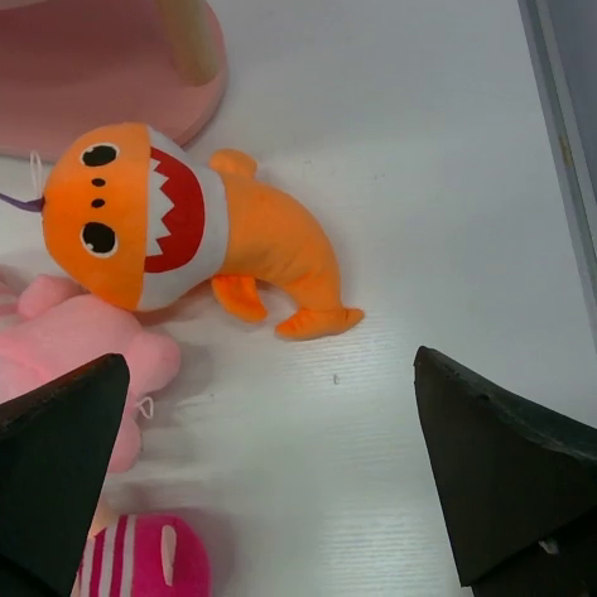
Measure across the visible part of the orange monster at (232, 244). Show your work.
Actual span ≈ 19.9 cm
Edges: (43, 190), (338, 274)
Apparent span = √((338 - 43)² + (274 - 190)²) = 307 px
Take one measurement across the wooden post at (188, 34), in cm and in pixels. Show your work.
Actual span ≈ 2.9 cm
Edges: (170, 40), (208, 28)
Apparent span = √((208 - 170)² + (40 - 28)²) = 40 px
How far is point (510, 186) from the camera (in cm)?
40.0
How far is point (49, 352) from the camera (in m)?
0.298
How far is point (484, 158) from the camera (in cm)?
40.5
